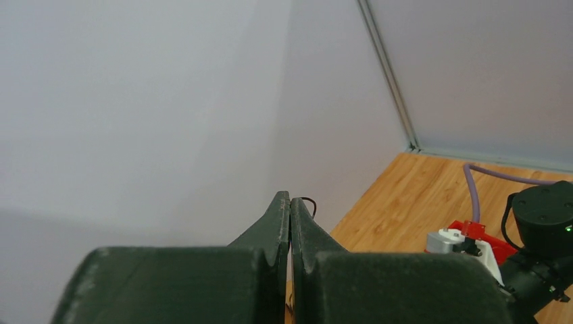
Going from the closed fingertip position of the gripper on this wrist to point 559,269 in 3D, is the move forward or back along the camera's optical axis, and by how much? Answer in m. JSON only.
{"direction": "forward", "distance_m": 0.171}

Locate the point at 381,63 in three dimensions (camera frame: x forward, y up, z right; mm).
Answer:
(1024, 359, 316)

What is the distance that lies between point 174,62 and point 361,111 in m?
0.618

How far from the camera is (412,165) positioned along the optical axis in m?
1.074

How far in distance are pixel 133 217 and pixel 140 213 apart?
17 millimetres

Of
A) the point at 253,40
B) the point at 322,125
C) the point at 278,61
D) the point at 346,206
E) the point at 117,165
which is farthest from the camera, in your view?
the point at 346,206

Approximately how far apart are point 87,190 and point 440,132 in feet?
3.578

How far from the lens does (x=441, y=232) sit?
35.2 cm

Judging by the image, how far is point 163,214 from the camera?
700mm

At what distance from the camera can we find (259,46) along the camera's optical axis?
0.771 m

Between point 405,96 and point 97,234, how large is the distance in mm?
1027

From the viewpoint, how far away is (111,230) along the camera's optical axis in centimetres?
64.1

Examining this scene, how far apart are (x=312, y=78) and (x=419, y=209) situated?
520 millimetres

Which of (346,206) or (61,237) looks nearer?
(61,237)

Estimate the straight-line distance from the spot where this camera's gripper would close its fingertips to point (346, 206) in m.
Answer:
0.923

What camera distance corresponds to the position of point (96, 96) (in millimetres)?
592

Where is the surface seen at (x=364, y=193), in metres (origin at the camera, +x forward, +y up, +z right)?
(1.082, -0.105, 0.270)

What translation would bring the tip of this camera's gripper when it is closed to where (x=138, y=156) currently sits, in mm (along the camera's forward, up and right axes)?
(501, 38, -342)

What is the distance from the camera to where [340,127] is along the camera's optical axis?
38.27 inches

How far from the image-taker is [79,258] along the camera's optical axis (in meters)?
0.615

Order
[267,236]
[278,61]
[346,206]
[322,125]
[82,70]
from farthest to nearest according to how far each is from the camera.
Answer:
[346,206] → [322,125] → [278,61] → [82,70] → [267,236]

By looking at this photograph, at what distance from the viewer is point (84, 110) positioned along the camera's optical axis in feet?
1.916

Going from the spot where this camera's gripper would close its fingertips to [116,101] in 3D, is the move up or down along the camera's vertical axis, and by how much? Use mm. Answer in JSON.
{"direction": "up", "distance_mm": 153}

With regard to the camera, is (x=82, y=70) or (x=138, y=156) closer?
(x=82, y=70)

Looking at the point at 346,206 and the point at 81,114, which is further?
the point at 346,206

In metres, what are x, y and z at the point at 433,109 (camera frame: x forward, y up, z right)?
(1.019, 0.195, 0.498)

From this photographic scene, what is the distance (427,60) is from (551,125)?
1.240 ft
